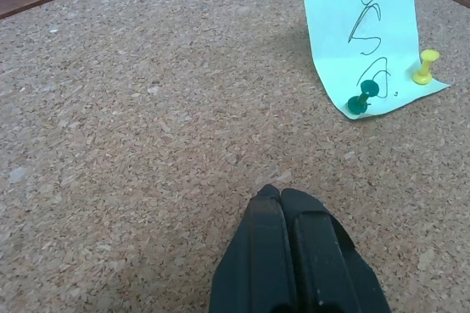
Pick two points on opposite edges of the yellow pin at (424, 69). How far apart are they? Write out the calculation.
True size ≈ 1.5 cm
Edge pixels: (419, 84), (433, 49)
Size in the image = sqrt((433 - 419)^2 + (84 - 49)^2) = 38 px
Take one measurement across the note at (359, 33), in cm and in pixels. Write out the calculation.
True size ≈ 4.8 cm
Edge pixels: (311, 49), (416, 16)
Size in the image = sqrt((416 - 311)^2 + (49 - 16)^2) = 110 px
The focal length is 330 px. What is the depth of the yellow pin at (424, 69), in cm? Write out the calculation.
Depth = focal length * true size / size in the image = 330 * 1.5 / 38 = 13.0 cm
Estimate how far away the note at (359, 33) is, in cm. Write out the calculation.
Depth = focal length * true size / size in the image = 330 * 4.8 / 110 = 14.4 cm
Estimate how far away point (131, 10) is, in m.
0.15
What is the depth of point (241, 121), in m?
0.12
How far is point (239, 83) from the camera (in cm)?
13.2
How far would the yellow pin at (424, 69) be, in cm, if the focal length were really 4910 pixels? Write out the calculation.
Depth = focal length * true size / size in the image = 4910 * 1.5 / 38 = 193.8 cm
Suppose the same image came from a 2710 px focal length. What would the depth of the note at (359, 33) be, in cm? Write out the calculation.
Depth = focal length * true size / size in the image = 2710 * 4.8 / 110 = 118.3 cm
